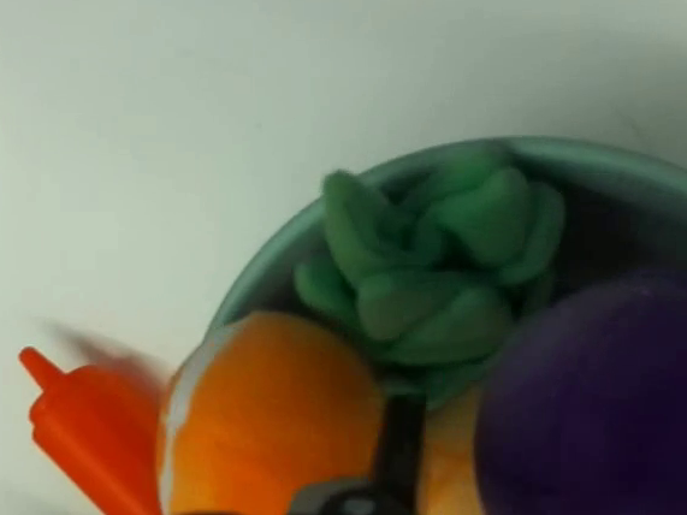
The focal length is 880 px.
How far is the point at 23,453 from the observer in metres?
0.362

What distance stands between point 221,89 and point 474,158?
133 mm

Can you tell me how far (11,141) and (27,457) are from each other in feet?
0.400

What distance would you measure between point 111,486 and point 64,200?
0.104 meters

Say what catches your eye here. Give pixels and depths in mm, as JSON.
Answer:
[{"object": "orange toy", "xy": [283, 413], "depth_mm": 188}, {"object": "round purple toy", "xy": [668, 450], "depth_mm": 141}, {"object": "leafy green toy", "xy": [439, 259], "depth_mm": 191}]

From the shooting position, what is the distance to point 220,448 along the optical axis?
7.31 inches

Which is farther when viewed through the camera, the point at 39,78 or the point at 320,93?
the point at 39,78

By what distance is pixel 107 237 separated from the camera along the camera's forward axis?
0.329 metres

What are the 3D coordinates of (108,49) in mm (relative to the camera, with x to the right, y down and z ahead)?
(-77, -69, 317)

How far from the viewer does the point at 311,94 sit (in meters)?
0.286

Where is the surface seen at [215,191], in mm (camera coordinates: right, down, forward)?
(-42, -21, 307)

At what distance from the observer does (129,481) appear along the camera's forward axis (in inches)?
11.85

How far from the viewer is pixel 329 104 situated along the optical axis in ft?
0.931

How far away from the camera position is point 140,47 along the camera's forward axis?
1.022 feet

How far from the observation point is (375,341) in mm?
196

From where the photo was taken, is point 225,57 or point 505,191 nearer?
point 505,191

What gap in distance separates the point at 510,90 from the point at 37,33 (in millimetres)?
171

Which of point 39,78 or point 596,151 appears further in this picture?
point 39,78
